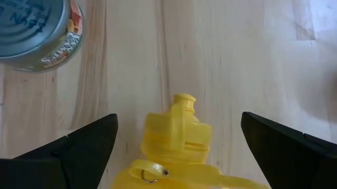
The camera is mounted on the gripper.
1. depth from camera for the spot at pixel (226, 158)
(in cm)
16.0 centimetres
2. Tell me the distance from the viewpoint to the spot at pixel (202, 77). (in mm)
167 millimetres
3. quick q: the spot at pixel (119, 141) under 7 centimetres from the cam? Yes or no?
No
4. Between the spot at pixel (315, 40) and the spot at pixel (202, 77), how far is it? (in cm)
13.6 centimetres
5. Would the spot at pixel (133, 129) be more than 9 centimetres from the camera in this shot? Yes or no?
Yes
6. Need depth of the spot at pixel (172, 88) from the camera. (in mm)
162 millimetres
